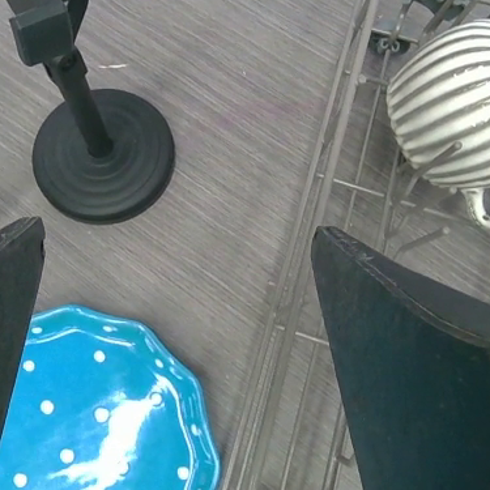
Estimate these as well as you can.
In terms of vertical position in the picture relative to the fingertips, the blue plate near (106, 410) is further down.
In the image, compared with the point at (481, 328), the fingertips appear higher.
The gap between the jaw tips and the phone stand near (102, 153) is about 9.7 inches.
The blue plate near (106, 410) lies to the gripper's left.
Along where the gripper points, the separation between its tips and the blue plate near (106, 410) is 0.6 inches.
